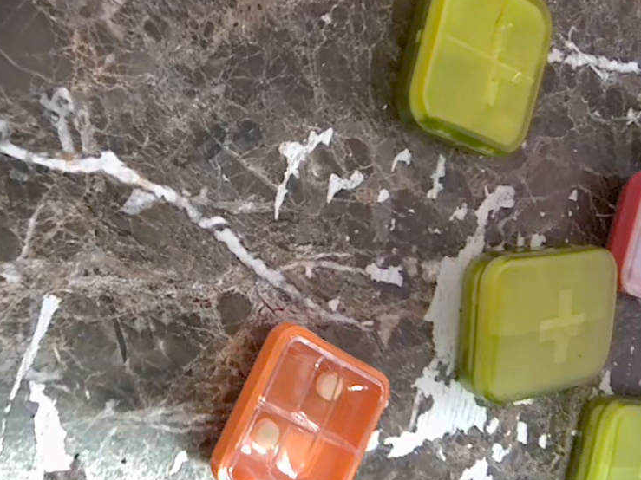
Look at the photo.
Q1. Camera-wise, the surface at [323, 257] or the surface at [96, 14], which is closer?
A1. The surface at [96, 14].

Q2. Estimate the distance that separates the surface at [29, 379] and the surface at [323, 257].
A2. 12.9 cm.

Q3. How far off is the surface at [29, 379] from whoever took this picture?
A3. 19.1 cm.

